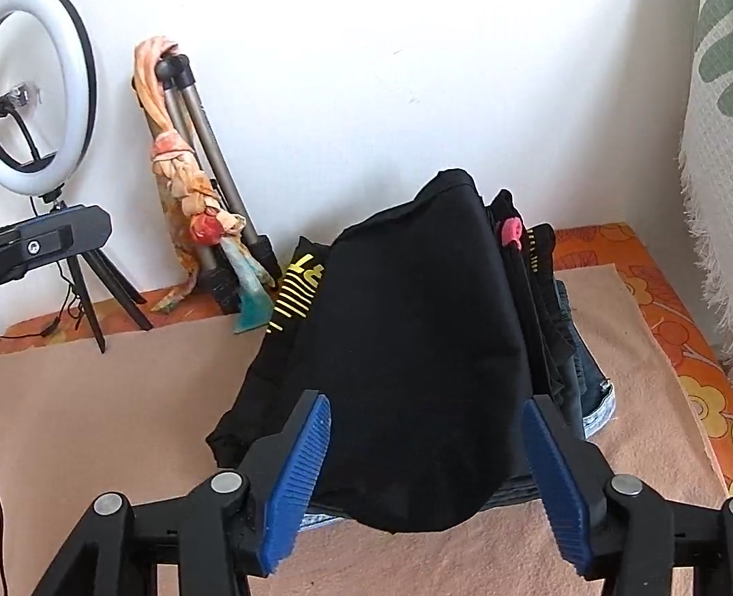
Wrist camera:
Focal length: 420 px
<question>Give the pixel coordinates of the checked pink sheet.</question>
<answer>No checked pink sheet in this image</answer>
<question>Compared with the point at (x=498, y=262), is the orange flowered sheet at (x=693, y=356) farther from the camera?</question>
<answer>Yep</answer>
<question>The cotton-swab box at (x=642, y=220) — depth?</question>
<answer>No cotton-swab box visible</answer>
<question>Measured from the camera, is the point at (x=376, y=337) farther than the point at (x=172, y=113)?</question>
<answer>Nope</answer>
